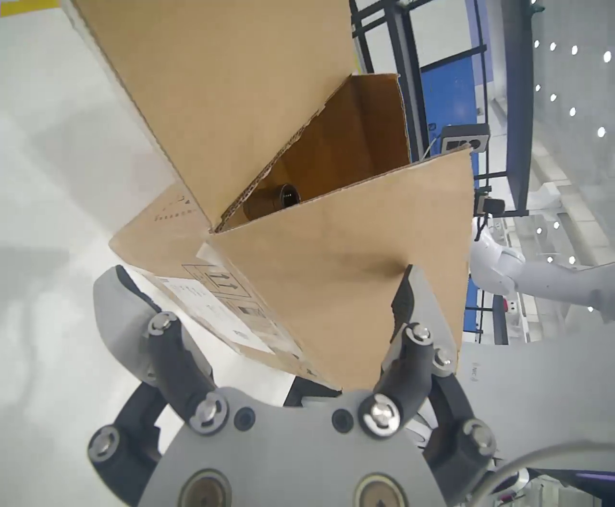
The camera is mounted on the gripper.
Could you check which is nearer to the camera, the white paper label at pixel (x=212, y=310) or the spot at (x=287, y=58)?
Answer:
The nearer one is the spot at (x=287, y=58).
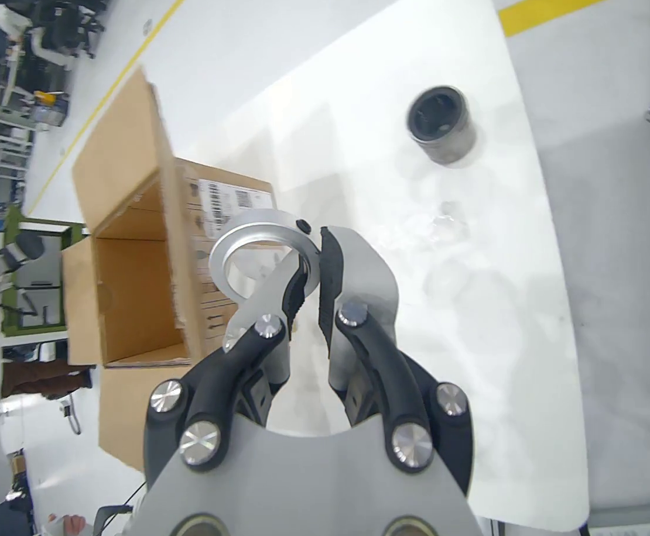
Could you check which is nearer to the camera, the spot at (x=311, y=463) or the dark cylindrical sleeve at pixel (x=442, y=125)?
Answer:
The nearer one is the spot at (x=311, y=463).
